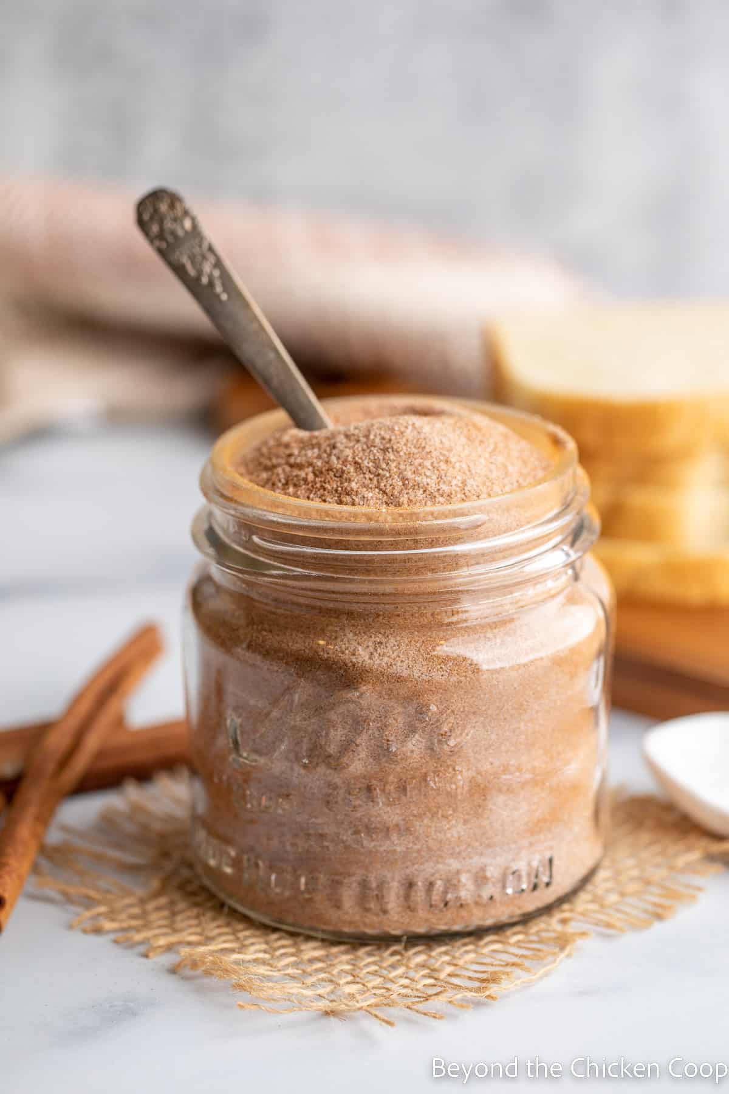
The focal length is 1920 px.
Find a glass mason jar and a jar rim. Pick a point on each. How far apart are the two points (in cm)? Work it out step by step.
Glass mason jar: pixel (399, 701), depth ≈ 39.6 cm
Jar rim: pixel (387, 519), depth ≈ 39.3 cm
Offset across the image ≈ 3.7 cm
Depth offset = 39.6 − 39.3 = 0.3 cm
Distance = √(offset across the image² + depth offset²) = √(3.7² + 0.3²) = 3.7 cm
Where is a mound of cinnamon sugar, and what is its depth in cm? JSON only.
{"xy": [398, 459], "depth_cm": 40.9}
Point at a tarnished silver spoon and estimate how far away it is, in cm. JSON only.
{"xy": [226, 303], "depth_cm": 42.3}
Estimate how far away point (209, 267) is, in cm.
41.9
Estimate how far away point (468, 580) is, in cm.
40.1
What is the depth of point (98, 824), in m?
0.48
